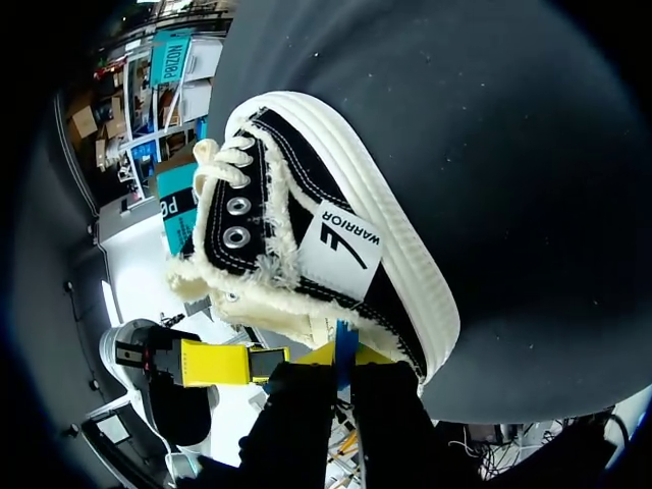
The image puts point column 366, row 279 at a depth of 9.2 cm.
A string stretched from point column 320, row 366 to point column 332, row 93 would measure 16.4 cm.
Behind point column 201, row 242, at a greater camera distance, sits point column 332, row 93, by 4.5 cm.
Measured from the camera, point column 320, row 366 is 8.0 cm away.
Point column 366, row 279 lies at a distance from point column 201, row 242 of about 7.1 cm.
Comparing point column 269, row 229 with point column 414, row 226, the nearer to the camera is point column 269, row 229.
The distance from the camera to point column 447, row 213 is 9.8 cm.
distance from point column 447, row 213 to point column 269, row 229 is roughly 8.6 cm
